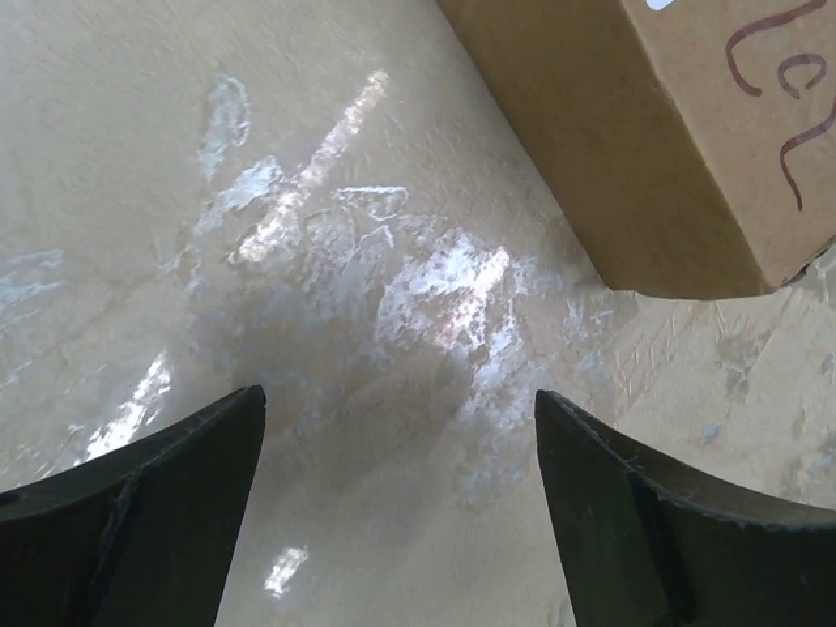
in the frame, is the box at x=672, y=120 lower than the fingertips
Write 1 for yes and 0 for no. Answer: 0
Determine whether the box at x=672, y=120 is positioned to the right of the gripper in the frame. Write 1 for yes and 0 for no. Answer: 1
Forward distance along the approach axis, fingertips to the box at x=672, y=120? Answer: 3.4 centimetres
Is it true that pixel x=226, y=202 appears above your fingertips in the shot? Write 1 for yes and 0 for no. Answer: 1
